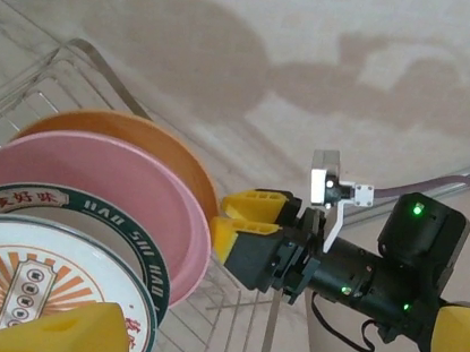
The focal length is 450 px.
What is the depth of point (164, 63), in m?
0.60
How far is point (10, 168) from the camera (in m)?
0.33
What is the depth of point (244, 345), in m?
0.68
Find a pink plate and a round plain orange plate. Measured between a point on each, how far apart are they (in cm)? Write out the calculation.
Pink plate: at (100, 164), depth: about 33.8 cm
Round plain orange plate: at (137, 130), depth: about 35.6 cm
Gap in the image plane: about 3.7 cm
Depth gap = 35.6 - 33.8 = 1.8 cm
Distance = sqrt(gap in the image plane^2 + depth gap^2) = sqrt(3.7^2 + 1.8^2) = 4.1 cm
